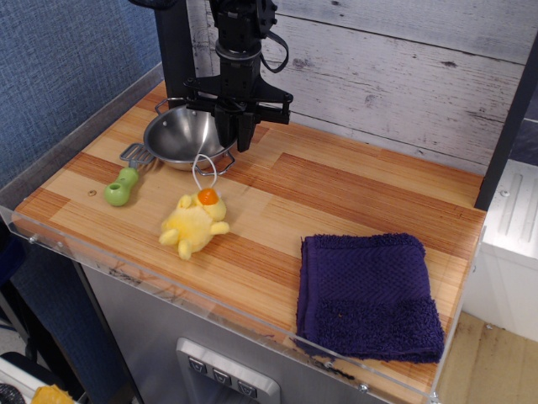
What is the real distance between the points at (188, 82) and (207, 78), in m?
0.018
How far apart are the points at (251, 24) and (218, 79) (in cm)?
8.2
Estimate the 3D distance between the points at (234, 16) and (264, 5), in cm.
2.7
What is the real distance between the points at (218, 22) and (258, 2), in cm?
5.3
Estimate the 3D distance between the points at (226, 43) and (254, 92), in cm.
5.8
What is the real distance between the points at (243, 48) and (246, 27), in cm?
2.0
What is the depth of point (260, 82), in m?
0.484
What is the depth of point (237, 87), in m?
0.460
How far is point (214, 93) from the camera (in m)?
0.470
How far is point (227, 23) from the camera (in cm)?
41.6
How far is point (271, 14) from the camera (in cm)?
42.8
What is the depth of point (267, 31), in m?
0.433
